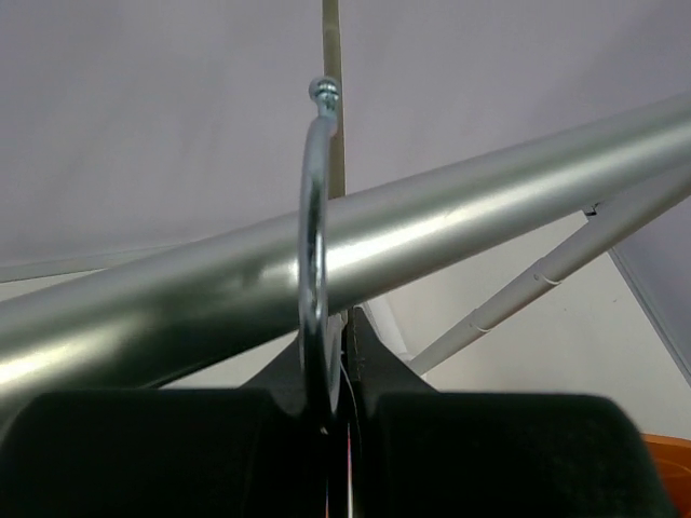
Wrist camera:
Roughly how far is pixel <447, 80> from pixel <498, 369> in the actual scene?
42.3cm.
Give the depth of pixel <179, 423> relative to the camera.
3.2cm.
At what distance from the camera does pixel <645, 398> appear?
67.4cm.
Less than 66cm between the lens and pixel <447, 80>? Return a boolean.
True
